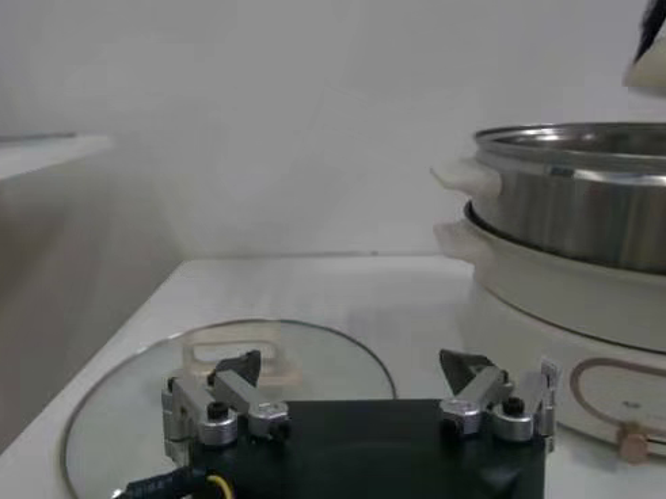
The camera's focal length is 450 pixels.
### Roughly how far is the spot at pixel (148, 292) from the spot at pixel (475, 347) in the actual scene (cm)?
61.4

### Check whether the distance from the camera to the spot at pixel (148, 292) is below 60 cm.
No

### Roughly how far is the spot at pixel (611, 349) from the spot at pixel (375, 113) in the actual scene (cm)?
48.9

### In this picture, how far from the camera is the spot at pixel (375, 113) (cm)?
69.4

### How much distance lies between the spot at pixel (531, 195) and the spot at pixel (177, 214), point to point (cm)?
60.1

